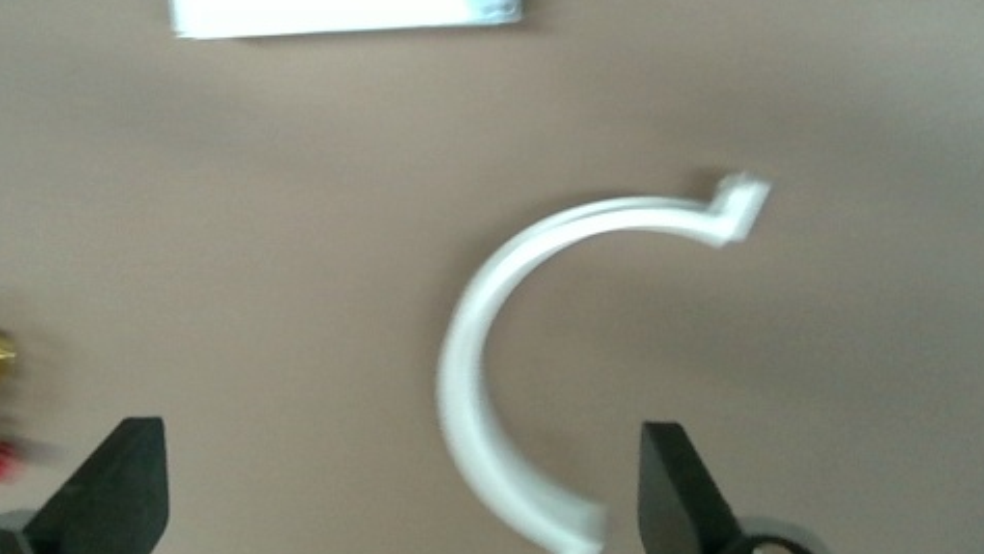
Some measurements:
Determine, in the wrist camera frame, whether the TCP must shift up or down to point straight at the white curved clip seen at [532, 503].
=> down
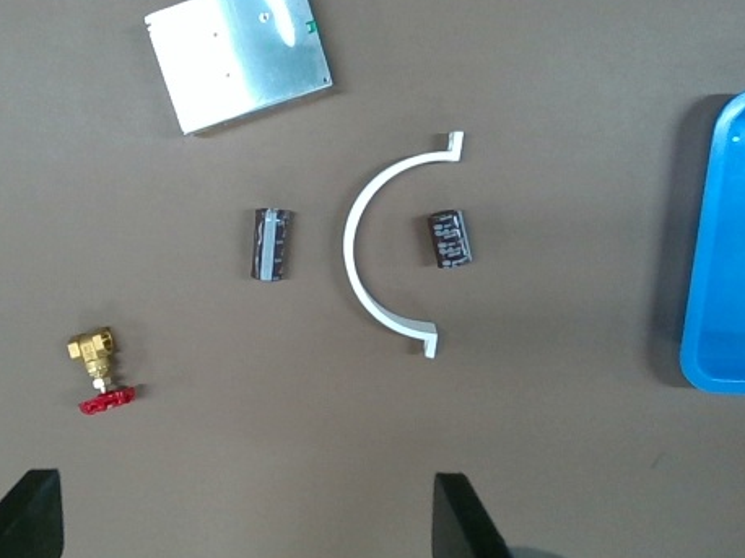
Determine, in the wrist camera frame, whether the TCP must shift up or down to point straight at the silver metal plate seen at [239, 51].
=> up
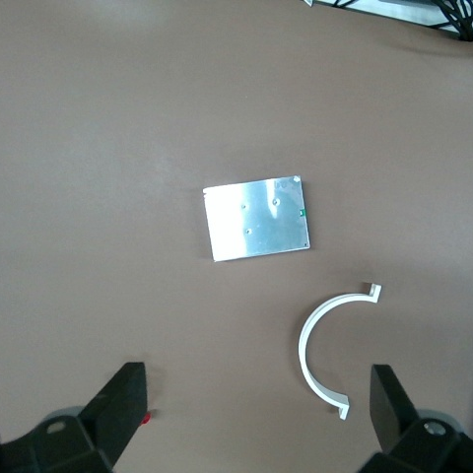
Determine, in the wrist camera frame, whether the TCP must shift up or down to point straight at the white curved clip seen at [330, 396].
=> down
